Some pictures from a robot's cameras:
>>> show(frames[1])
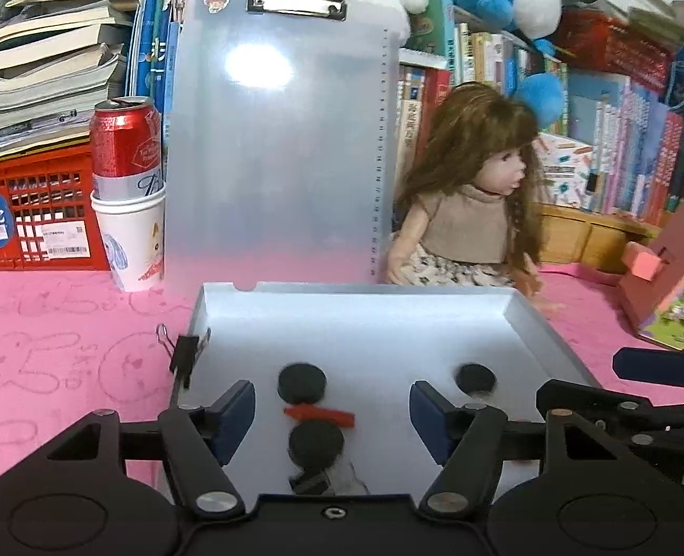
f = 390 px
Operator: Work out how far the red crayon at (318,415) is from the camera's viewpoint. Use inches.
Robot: 9.3 in.
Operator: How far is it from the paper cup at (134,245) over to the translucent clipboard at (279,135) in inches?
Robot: 6.8 in.
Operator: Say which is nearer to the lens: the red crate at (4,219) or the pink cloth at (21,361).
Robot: The pink cloth.
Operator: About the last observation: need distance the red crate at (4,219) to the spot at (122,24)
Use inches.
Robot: 10.2 in.
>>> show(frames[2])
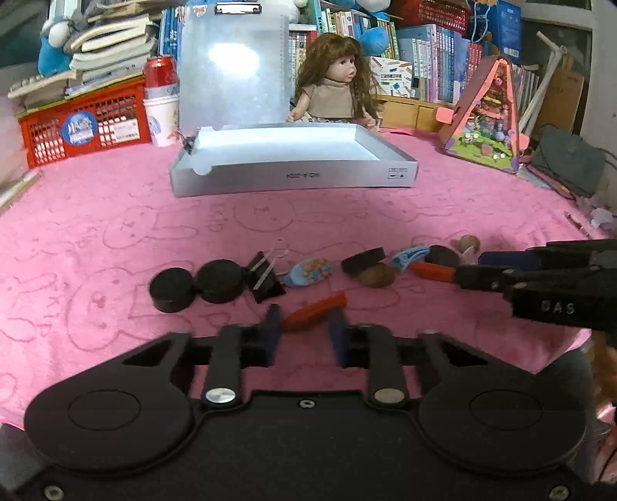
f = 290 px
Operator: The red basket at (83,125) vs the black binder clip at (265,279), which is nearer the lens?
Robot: The black binder clip.
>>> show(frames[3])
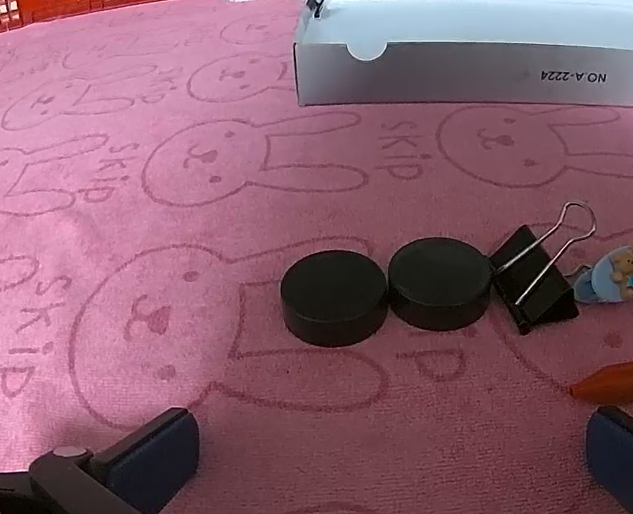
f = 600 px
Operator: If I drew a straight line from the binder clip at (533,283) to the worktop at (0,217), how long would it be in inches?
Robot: 9.3 in.
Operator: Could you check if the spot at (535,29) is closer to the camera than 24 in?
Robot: Yes.
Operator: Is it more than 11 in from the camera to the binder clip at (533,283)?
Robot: No.
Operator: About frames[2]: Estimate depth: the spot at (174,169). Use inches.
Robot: 11.1 in.
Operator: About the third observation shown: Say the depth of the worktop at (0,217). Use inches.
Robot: 10.2 in.
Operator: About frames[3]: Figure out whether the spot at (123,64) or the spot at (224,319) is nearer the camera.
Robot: The spot at (224,319).
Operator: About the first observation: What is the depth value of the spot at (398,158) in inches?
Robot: 16.3 in.
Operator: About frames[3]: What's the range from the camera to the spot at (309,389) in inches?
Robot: 6.7 in.
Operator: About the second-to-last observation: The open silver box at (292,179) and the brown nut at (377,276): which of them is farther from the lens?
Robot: The open silver box.
